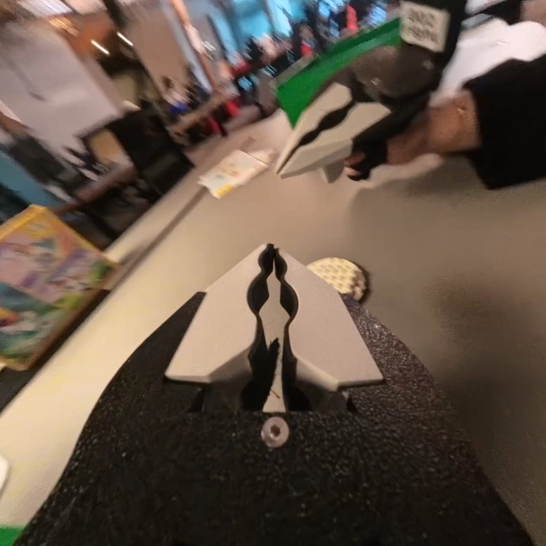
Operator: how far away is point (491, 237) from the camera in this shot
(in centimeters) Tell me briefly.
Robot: Point (491, 237) sits 18 centimeters from the camera.
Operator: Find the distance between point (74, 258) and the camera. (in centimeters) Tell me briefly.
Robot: The estimated depth of point (74, 258) from the camera is 37 centimeters.
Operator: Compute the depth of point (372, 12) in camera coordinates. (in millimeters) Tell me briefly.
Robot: The depth of point (372, 12) is 3968 millimeters.
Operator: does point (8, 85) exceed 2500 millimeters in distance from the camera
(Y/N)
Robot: Y
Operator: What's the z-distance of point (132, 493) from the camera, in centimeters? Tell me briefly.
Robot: Point (132, 493) is at a depth of 4 centimeters.
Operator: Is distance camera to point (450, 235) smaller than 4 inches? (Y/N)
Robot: N
